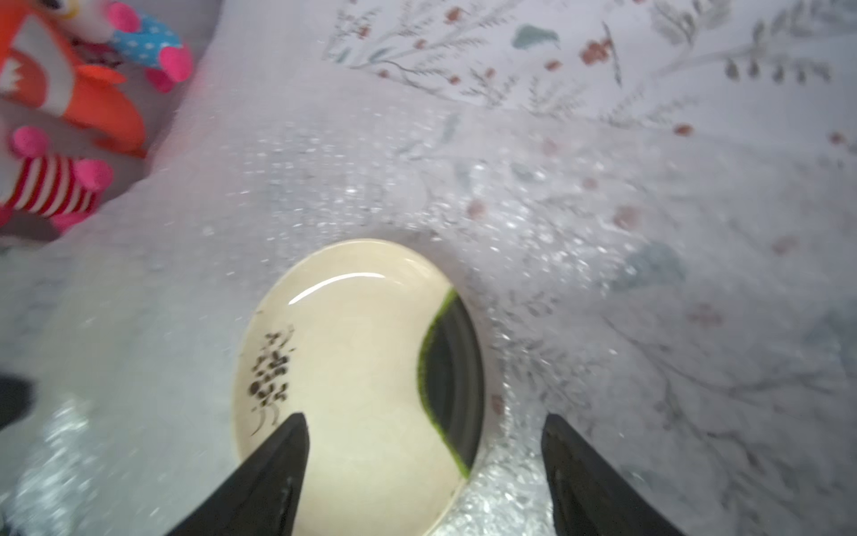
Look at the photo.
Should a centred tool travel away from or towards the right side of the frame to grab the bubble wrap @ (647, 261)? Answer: Towards
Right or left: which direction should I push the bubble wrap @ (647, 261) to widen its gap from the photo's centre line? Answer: Right
